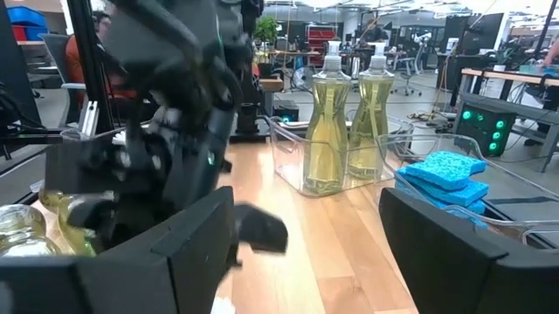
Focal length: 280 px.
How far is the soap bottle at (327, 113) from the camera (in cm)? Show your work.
Physical size ~ 26.1 cm
Edges: (322, 195), (332, 41)
Size in the image = sqrt((332 - 322)**2 + (195 - 41)**2) = 154 px
Depth = focal length * physical size / size in the image = 280 * 26.1 / 154 = 47.5 cm
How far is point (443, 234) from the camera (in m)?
0.071
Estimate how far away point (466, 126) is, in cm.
299.7
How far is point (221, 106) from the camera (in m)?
0.209
